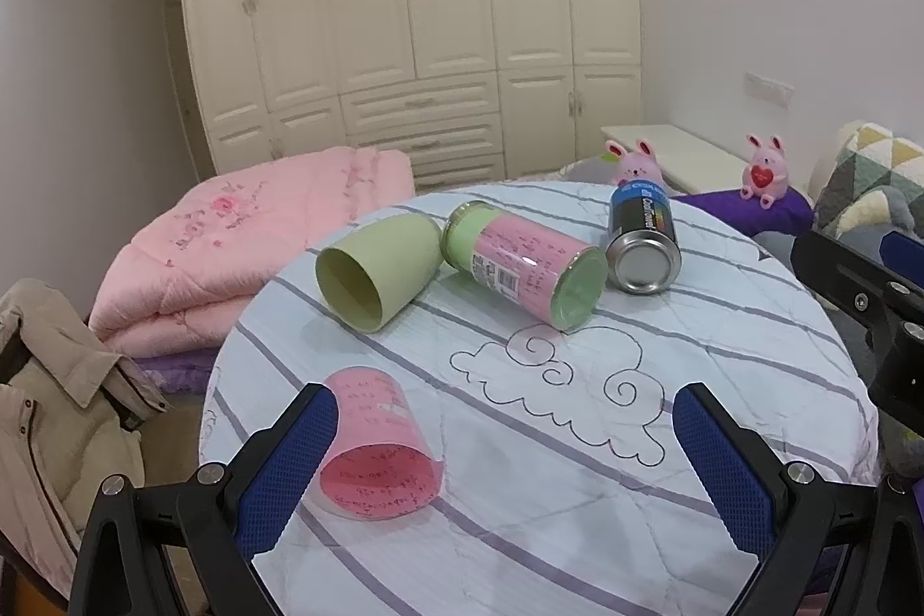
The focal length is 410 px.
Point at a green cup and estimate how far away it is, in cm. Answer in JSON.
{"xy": [370, 274], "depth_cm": 28.5}
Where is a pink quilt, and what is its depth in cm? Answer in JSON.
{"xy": [176, 289], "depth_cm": 71.1}
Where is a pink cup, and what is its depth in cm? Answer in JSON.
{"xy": [377, 471], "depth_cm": 20.7}
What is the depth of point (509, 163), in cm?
211.7
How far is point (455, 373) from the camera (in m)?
0.28
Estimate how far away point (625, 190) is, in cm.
37.7
